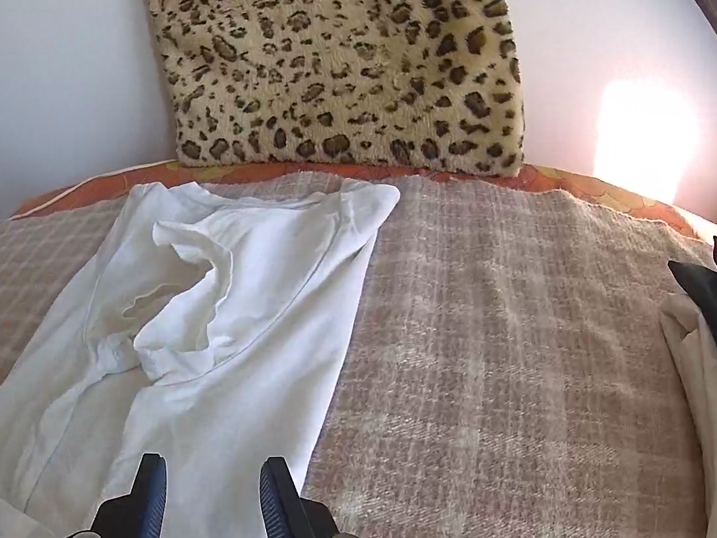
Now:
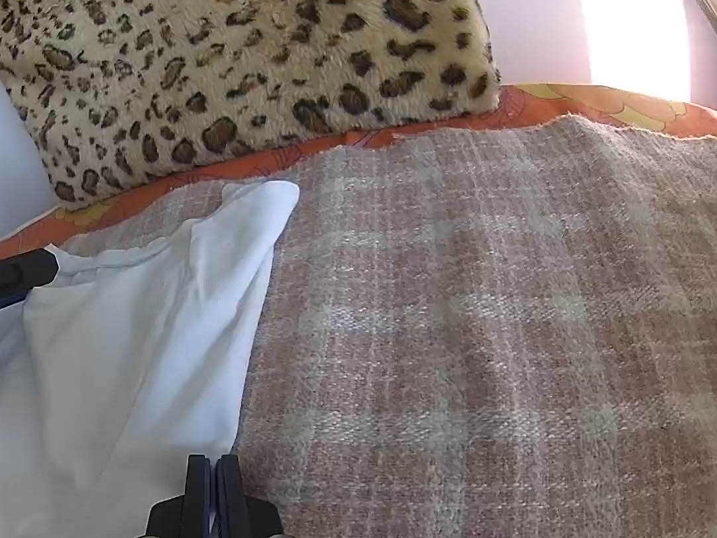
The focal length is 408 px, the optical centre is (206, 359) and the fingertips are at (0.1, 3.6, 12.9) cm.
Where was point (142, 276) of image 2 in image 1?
[292, 212]
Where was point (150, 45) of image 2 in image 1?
[302, 67]
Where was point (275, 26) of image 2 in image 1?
[393, 87]
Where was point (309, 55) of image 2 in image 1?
[410, 112]
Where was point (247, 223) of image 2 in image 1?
[376, 201]
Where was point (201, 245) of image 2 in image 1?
[349, 205]
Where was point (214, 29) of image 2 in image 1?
[351, 74]
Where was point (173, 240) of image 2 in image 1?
[312, 201]
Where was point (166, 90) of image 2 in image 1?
[305, 102]
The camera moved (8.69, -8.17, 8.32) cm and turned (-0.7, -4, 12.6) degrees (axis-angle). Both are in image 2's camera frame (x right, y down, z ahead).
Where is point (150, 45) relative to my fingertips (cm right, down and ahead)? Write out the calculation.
Match in image 1: (302, 67)
Lens distortion: too large to triangulate
Depth ≈ 21.5 cm
Right of the camera ≈ -3.8 cm
Down from the camera ≈ -21.4 cm
Offset = (right, down, depth) − fingertips = (-3.8, -21.4, 21.5) − (0.1, 3.6, 12.9) = (-3.9, -25.0, 8.6) cm
Between the fingers? no
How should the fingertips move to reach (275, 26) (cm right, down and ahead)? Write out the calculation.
Match in image 1: (393, 87)
Lens distortion: too large to triangulate
Depth ≈ 17.6 cm
Right of the camera ≈ 4.0 cm
Down from the camera ≈ -19.4 cm
Offset = (right, down, depth) − fingertips = (4.0, -19.4, 17.6) − (0.1, 3.6, 12.9) = (3.9, -23.0, 4.7) cm
Between the fingers? no
